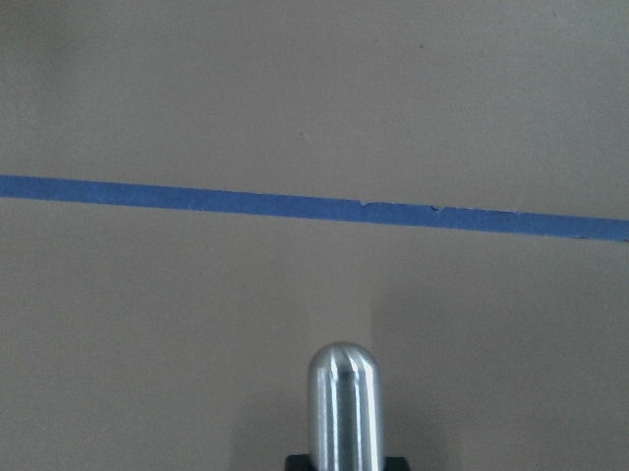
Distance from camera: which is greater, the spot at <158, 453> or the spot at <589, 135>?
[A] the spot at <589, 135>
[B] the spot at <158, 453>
[A]

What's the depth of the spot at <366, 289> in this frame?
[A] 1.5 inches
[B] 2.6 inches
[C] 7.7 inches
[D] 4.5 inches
[C]

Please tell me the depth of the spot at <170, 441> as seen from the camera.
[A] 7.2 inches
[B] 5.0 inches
[A]

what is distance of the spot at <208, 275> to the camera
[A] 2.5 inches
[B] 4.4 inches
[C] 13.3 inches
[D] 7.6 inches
[D]

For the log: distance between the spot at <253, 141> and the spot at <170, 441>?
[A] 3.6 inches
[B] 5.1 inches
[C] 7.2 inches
[B]

